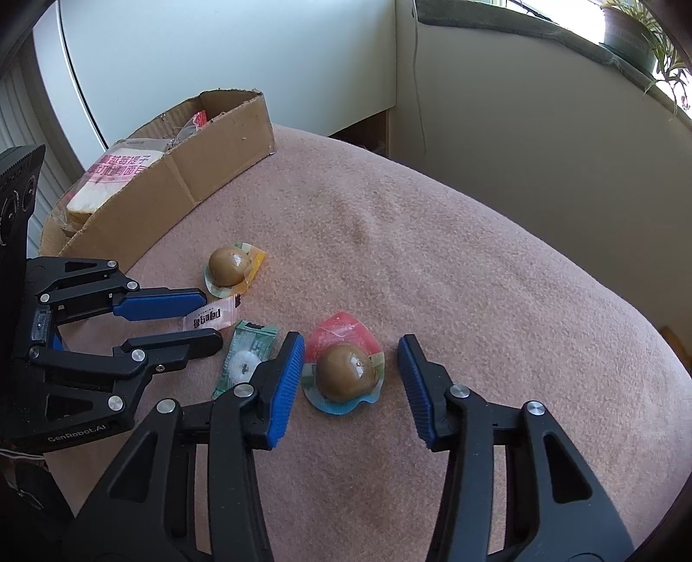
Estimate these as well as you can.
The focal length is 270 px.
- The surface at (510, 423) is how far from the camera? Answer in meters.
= 0.060
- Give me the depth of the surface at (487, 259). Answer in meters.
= 0.146
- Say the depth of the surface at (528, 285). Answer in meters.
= 0.134
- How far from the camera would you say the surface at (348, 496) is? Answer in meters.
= 0.084
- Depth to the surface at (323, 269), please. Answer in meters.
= 0.152
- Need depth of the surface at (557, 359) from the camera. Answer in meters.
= 0.106
